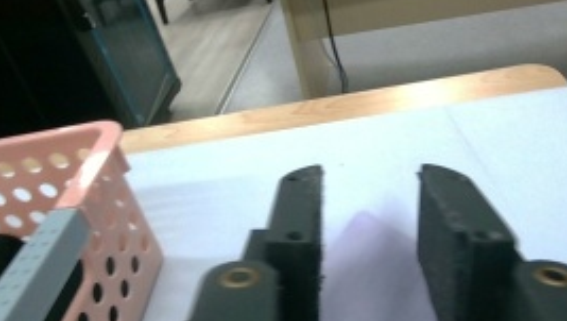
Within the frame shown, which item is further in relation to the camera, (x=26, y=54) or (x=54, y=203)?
(x=26, y=54)

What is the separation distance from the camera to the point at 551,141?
0.259m

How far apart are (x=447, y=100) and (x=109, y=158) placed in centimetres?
26.2

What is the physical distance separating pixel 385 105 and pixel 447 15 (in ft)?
3.621

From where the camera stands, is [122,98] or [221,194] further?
[122,98]

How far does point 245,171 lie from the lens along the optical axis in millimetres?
314

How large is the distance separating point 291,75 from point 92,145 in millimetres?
1868

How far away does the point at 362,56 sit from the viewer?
2078mm

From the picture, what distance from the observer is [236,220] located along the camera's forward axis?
0.898ft

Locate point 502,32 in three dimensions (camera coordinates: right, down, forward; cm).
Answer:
(93.6, -54.6, 190.3)

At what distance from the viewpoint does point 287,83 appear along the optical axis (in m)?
2.003

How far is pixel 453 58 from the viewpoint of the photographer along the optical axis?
1831 mm

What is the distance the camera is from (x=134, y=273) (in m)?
0.229

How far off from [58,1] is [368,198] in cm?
133.6

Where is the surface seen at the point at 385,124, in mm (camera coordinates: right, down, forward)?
(72, -25, 318)

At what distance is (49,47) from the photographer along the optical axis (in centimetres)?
134.4

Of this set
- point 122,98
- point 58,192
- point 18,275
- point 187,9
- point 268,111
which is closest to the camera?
point 18,275

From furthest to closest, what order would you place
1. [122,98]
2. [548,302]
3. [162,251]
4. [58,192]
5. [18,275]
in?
[122,98]
[162,251]
[58,192]
[18,275]
[548,302]

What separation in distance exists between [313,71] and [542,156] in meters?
1.355

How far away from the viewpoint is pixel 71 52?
4.583ft

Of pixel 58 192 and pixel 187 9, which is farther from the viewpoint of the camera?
pixel 187 9

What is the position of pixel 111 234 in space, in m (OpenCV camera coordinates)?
(-0.076, 0.033, 0.213)

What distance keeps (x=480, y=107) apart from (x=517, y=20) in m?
1.977
